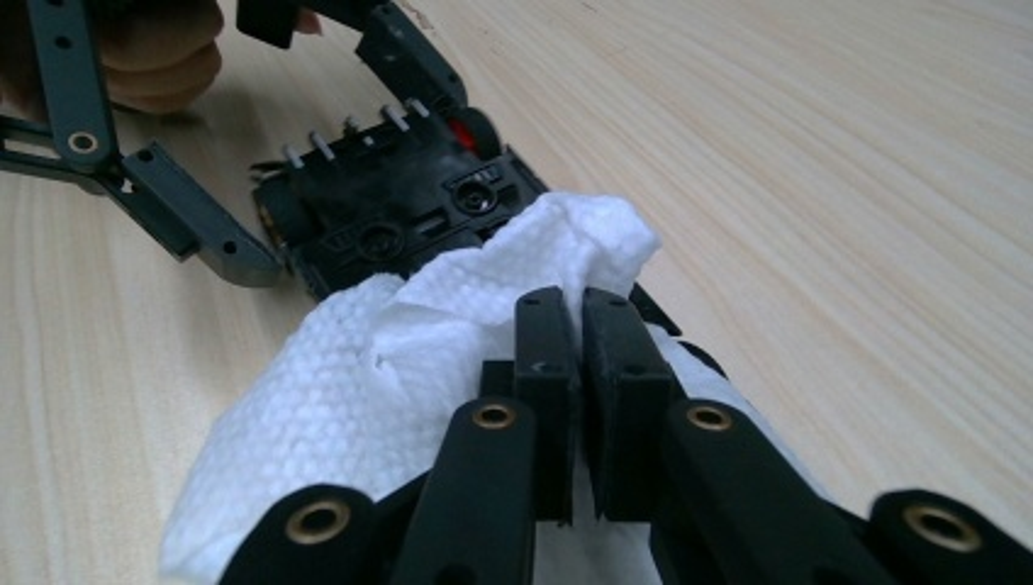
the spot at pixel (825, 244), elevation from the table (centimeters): 0.0
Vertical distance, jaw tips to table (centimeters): 3.8
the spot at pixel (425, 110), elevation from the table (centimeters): 3.6
